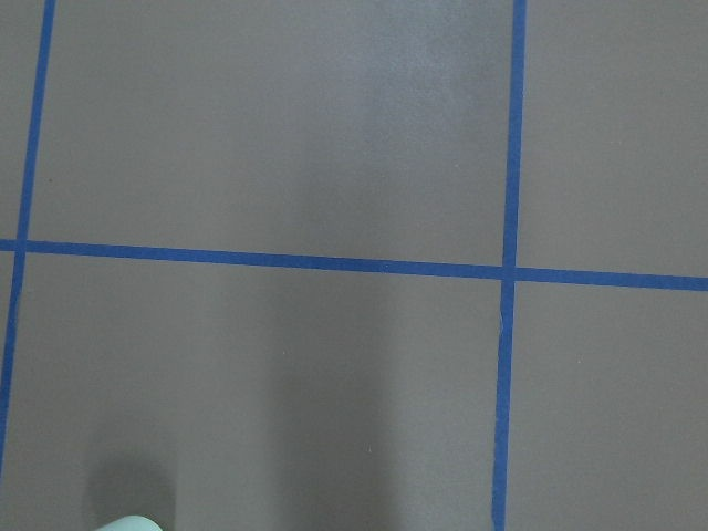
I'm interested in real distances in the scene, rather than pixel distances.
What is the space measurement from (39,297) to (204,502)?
0.717ft

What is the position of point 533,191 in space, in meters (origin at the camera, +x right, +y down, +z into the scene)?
(0.138, -0.055, 0.393)

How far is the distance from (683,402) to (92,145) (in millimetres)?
509

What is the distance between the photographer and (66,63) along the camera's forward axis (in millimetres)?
440

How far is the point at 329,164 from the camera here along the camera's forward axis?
410 millimetres

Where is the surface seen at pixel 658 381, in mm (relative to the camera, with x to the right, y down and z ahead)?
(225, 87, 376)

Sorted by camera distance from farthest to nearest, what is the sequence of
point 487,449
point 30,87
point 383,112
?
point 30,87 → point 383,112 → point 487,449

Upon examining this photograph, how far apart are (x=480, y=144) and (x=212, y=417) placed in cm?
30.2

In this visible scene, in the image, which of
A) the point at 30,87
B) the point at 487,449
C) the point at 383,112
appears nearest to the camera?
the point at 487,449

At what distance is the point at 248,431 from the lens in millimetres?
402

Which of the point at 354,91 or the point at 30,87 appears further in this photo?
the point at 30,87

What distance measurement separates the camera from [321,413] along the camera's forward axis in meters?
0.398

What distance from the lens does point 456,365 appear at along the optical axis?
39.0 cm

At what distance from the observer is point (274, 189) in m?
0.414

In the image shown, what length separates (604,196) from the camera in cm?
38.8

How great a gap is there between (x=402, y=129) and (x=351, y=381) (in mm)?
202

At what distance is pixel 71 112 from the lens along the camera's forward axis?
0.436 metres

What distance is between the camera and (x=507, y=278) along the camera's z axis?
39.1 centimetres

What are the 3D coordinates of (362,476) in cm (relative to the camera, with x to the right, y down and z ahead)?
(0.6, 16.3, 39.1)

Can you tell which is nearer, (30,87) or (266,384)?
(266,384)

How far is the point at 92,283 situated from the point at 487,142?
341 millimetres

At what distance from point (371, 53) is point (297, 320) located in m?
0.223

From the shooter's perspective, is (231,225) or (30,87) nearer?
(231,225)
